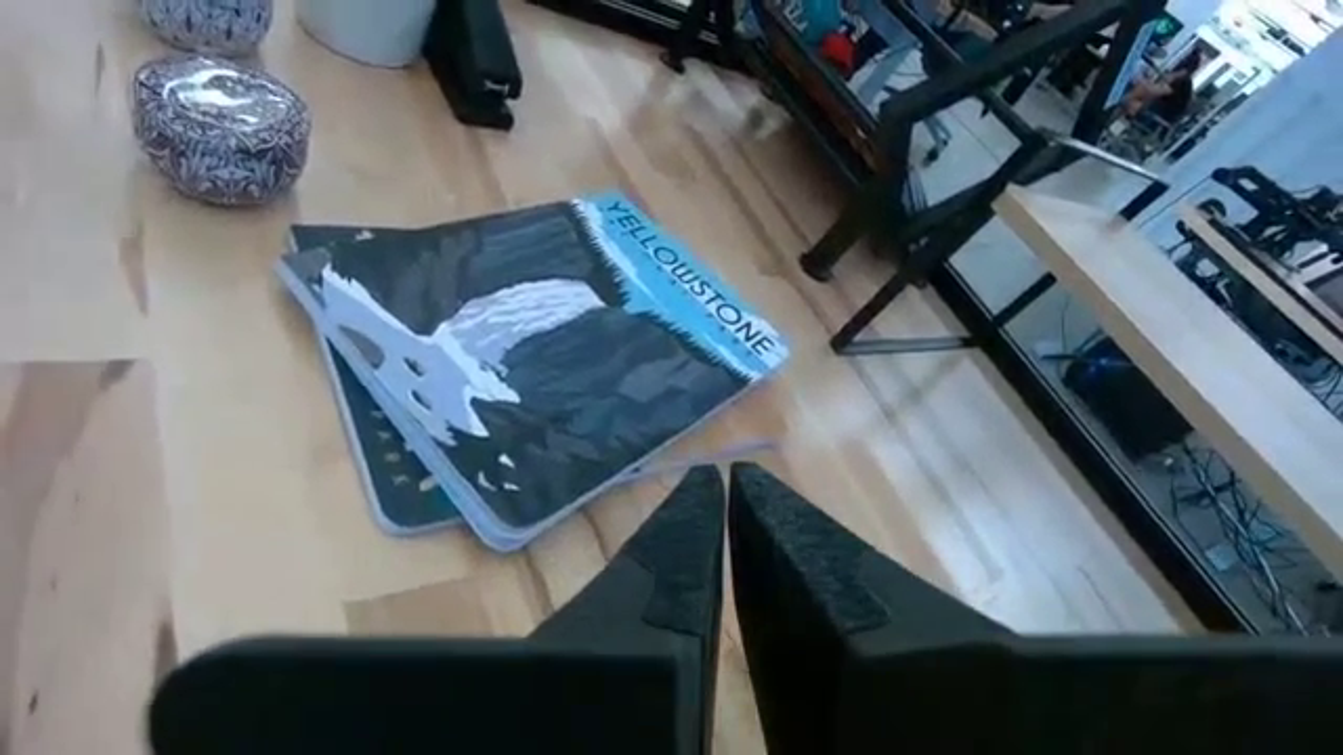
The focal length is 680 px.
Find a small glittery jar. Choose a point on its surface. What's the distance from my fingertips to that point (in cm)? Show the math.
Where the fingertips would meet: pixel (733, 492), depth ≈ 10.9 cm
Small glittery jar: pixel (221, 118), depth ≈ 26.8 cm
Ahead = object depth − fingertip depth = 26.8 − 10.9 = 15.9 cm
Right of the fingertips ≈ -18.8 cm
Down from the fingertips ≈ -12.1 cm
Distance = √(ahead² + right² + down²) = √(15.9² + (-18.8)² + (-12.1)²) = 27.4 cm
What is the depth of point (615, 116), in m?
0.526
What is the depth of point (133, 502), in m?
0.205
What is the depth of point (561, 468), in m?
0.271
